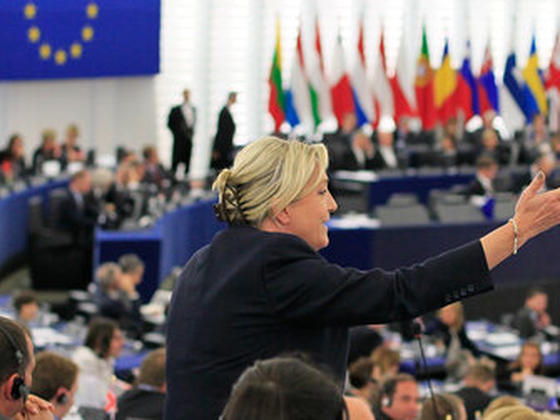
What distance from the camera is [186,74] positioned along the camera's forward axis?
2056cm

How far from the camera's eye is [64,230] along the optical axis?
1468 cm

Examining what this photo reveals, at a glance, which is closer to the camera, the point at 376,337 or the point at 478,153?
the point at 376,337

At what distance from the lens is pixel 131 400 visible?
7.02 meters

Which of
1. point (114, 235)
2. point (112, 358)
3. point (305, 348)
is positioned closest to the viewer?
point (305, 348)

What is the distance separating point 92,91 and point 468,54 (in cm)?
459

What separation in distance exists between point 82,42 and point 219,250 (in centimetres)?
1525

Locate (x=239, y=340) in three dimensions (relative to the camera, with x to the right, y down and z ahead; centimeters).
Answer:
(-7, 24, 305)

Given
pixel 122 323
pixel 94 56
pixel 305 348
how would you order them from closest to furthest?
pixel 305 348, pixel 122 323, pixel 94 56

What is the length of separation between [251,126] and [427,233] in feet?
23.5

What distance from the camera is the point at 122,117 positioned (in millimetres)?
19950

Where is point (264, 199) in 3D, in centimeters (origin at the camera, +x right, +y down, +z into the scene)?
(-3, -2, 306)

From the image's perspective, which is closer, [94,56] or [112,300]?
[112,300]

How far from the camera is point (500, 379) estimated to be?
10523mm

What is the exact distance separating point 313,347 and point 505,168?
599 inches

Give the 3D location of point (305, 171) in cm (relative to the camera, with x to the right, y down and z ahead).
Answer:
(5, -7, 307)

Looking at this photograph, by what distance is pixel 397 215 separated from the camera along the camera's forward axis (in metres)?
14.6

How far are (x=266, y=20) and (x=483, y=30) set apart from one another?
12.3ft

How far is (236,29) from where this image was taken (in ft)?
69.1

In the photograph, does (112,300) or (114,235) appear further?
(114,235)

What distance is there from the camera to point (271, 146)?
3.10 m

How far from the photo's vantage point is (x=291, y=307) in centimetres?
301

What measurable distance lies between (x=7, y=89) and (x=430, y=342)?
8.88 metres
